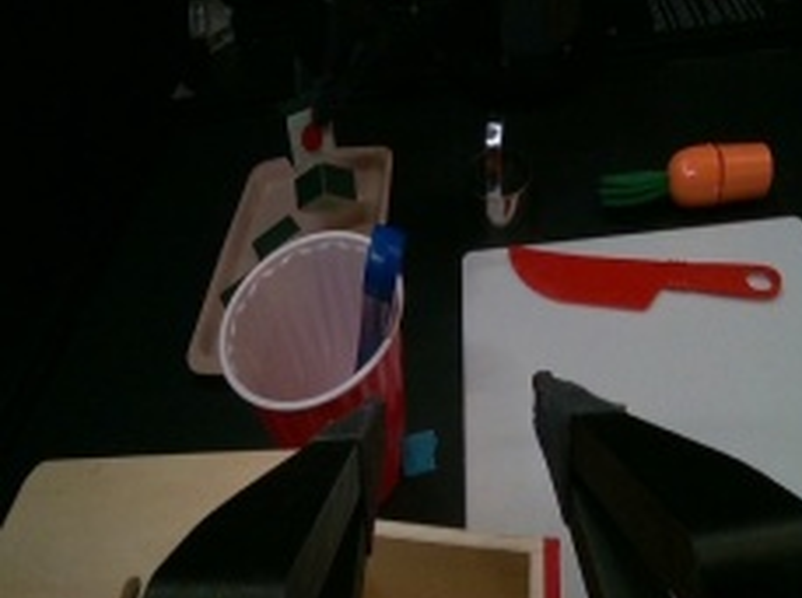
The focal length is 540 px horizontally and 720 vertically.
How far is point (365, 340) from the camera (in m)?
0.251
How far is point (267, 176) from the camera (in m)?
0.538
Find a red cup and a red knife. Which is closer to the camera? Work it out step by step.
Red cup: at (288, 340), depth ≈ 32.3 cm
Red knife: at (576, 278), depth ≈ 40.6 cm
Depths: 32.3 < 40.6
Closer to the camera: red cup
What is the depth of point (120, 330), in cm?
45.0
